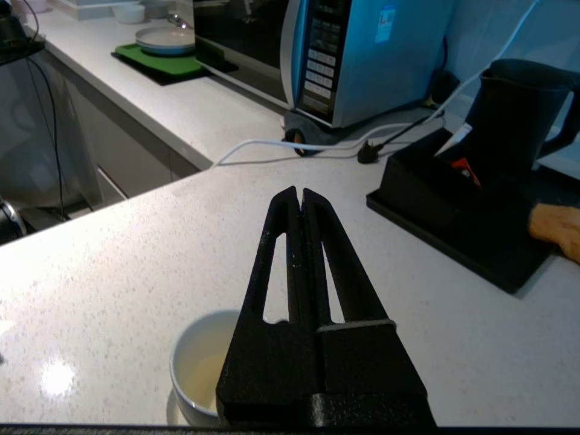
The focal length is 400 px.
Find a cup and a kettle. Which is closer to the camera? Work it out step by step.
Cup: pixel (199, 352), depth ≈ 30.9 cm
Kettle: pixel (524, 91), depth ≈ 57.1 cm
Depths: 30.9 < 57.1
Closer: cup
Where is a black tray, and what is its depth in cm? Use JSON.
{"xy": [465, 218], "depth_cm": 53.4}
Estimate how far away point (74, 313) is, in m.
0.431
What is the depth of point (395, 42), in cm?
73.9
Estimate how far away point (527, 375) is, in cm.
40.9
